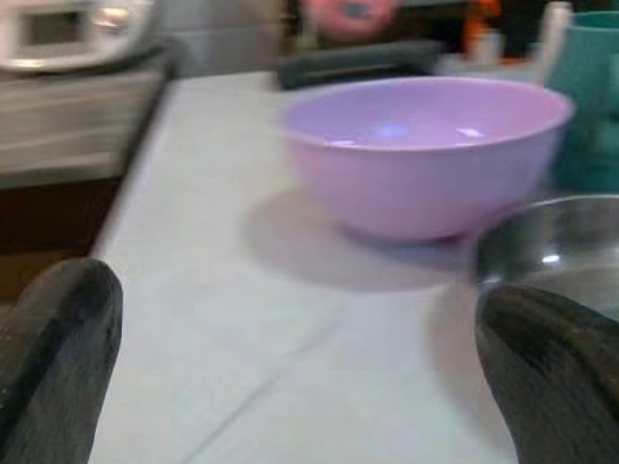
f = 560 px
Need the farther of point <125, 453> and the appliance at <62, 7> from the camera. the appliance at <62, 7>
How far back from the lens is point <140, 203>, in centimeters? Somewhere near 37.1 cm.
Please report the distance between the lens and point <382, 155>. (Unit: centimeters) About 23.9 cm from the camera.
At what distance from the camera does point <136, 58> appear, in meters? The camera is 0.829 m from point <136, 58>.
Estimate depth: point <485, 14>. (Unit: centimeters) 69.8 cm, roughly.
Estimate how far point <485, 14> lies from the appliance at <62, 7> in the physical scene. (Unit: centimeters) 56.5 cm
